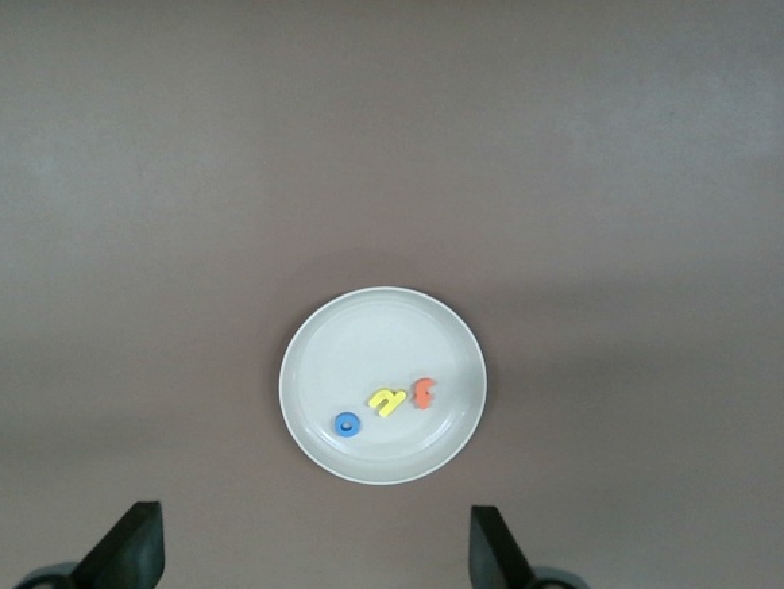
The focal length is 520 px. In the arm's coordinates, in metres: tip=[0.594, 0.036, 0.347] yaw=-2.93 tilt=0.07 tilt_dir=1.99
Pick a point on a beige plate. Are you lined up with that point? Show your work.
Beige plate: pixel (379, 333)
Where the gripper would land: (335, 323)
Gap right in the image ≈ 0.043 m
Gap up in the image ≈ -0.011 m
Image right, in the arm's axes = (cos(yaw), sin(yaw)) = (cos(-2.93), sin(-2.93)) = (-0.978, -0.210)
Image up, in the arm's axes = (-sin(yaw), cos(yaw)) = (0.210, -0.978)
Move = gap right × image right + gap up × image up = 0.043 × (-0.978, -0.210) + (-0.011) × (0.210, -0.978) = (-0.044, 0.002) m
New position = tip + move = (0.594, 0.036) + (-0.044, 0.002) = (0.550, 0.038) m
Length of the move = √((-0.044)² + 0.002²) = 0.044 m
Lined up (within 0.02 m)? 0.044 ≥ 0.02, so no
